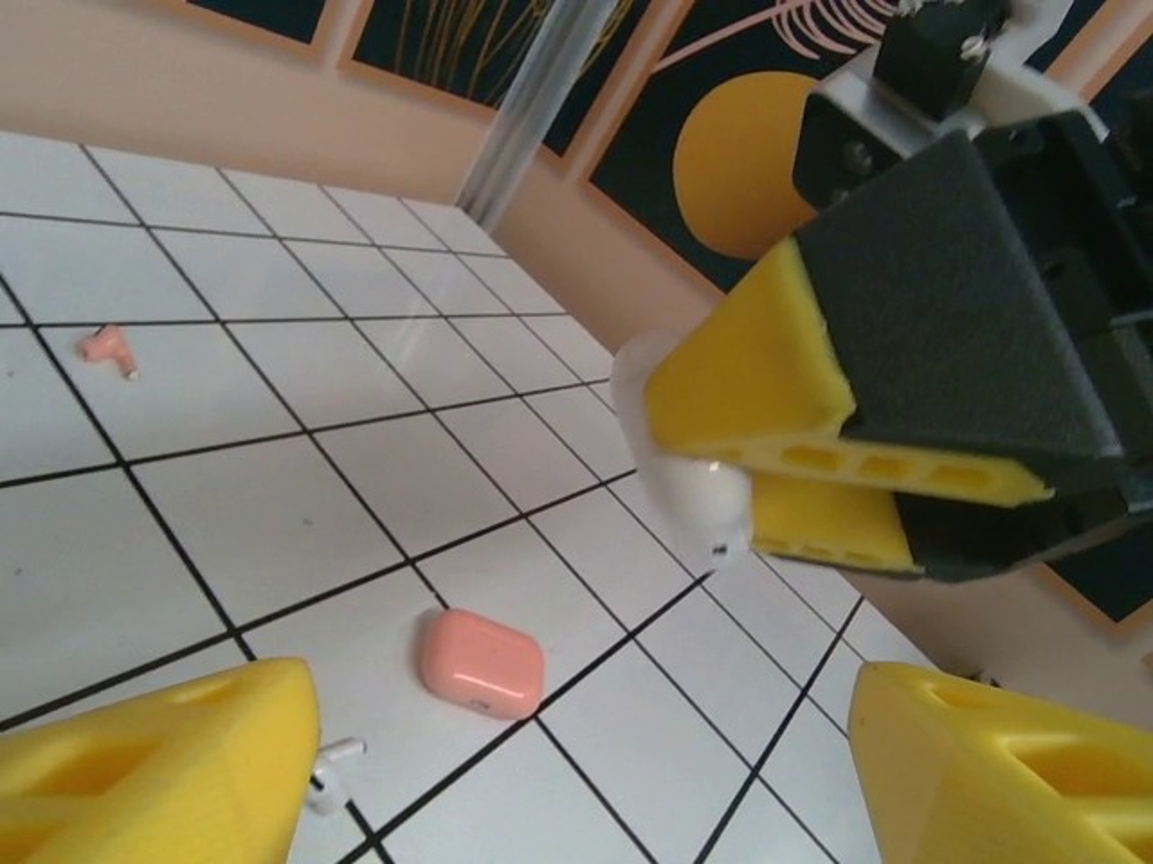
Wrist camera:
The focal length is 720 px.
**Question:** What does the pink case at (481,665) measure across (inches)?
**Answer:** 1.6 in

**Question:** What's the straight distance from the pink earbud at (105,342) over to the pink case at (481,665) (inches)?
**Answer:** 9.9 in

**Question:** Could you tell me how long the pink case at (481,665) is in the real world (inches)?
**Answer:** 2.3 in

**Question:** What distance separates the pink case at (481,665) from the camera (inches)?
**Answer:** 12.8 in

